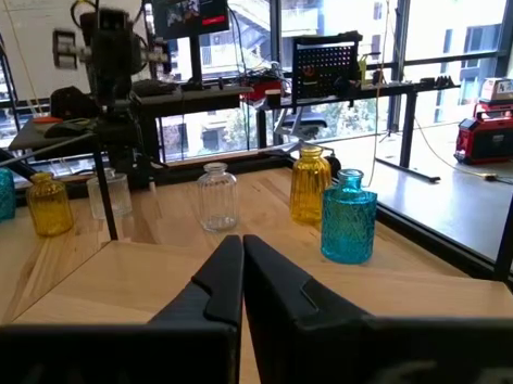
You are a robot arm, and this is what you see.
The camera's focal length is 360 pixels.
Distance from the fingertips to the amber vase near x=312, y=179: 44.8 cm.
